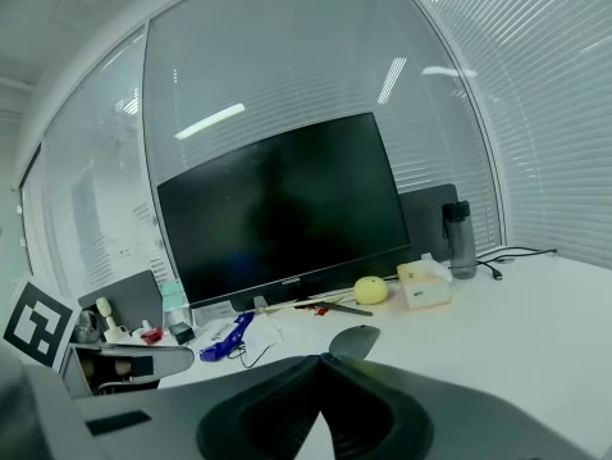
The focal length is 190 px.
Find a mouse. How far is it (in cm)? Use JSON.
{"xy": [354, 340], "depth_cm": 34.4}
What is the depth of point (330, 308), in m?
0.489
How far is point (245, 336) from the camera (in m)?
0.436
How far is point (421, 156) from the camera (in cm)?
55.0
